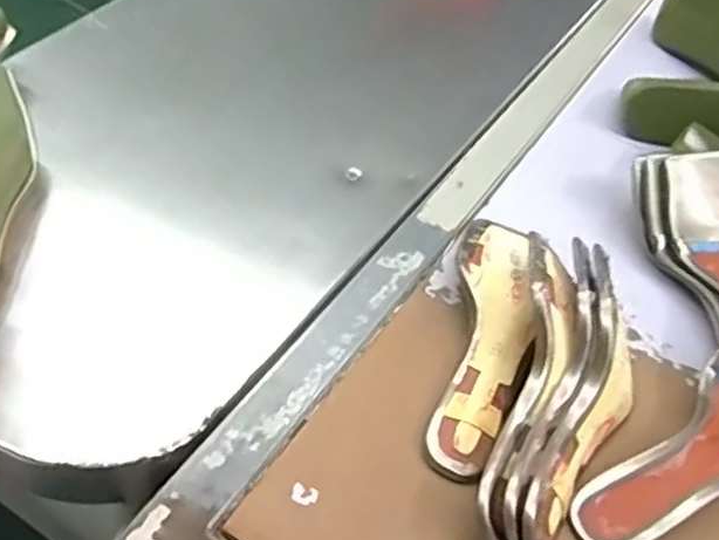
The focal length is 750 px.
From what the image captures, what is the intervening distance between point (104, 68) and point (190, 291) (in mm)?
278

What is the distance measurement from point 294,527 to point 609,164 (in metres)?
0.458

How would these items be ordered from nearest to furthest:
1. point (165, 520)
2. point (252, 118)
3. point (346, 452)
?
point (165, 520) < point (346, 452) < point (252, 118)

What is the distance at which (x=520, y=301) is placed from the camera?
21.05 inches

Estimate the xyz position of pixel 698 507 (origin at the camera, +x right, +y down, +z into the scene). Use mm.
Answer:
(204, 144, 446)

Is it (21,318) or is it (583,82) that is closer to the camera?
(21,318)

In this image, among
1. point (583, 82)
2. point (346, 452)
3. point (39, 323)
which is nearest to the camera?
point (346, 452)

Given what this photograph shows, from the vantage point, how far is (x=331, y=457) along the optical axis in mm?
459

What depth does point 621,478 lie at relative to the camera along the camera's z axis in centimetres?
46.4

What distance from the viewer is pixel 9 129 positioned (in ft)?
1.912

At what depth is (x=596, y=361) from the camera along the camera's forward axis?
18.78 inches

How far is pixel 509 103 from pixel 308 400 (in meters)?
0.406

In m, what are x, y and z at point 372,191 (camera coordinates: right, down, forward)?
(0.011, -0.065, 0.639)

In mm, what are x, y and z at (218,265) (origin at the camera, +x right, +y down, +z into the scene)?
(-111, -3, 582)

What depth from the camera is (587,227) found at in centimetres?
63.9

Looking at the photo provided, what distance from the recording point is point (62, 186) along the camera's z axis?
619mm

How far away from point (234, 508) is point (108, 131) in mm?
383

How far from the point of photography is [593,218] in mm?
649

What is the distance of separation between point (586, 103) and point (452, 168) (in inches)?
7.35

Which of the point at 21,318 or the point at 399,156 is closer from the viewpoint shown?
the point at 21,318

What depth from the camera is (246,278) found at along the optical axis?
573mm

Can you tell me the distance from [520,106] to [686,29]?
0.721 feet

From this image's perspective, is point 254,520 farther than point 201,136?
No
